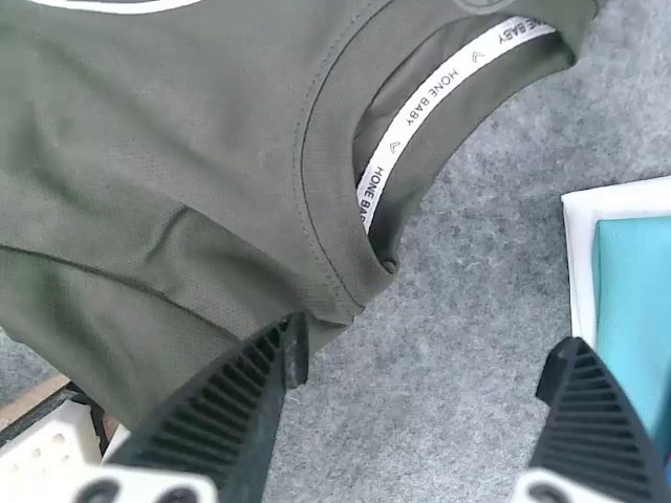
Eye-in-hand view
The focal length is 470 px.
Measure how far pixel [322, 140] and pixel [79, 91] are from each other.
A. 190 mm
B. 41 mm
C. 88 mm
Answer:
C. 88 mm
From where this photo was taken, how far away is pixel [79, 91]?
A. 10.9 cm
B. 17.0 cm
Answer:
B. 17.0 cm
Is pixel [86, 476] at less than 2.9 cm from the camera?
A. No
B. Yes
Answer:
A. No
